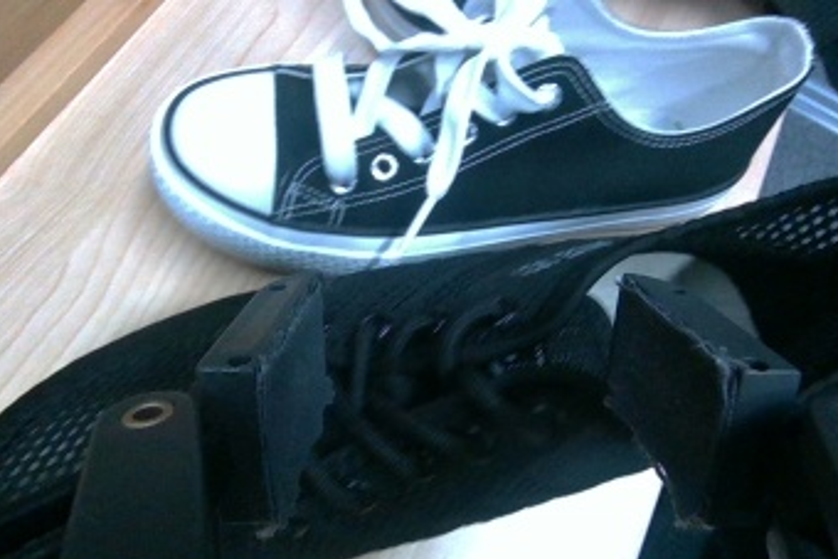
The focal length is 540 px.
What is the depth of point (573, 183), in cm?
20.7
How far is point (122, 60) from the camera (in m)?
0.249
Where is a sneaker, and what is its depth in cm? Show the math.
Pixel: (538, 126)
Edge pixels: (153, 173), (793, 87)
Size in the image = √((793 − 153)² + (173 − 87)²) = 646 px
Real size ≈ 24.3 cm
Distance = focal length × real size / size in the image = 540 × 24.3 / 646 = 20.3 cm
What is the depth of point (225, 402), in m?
0.072
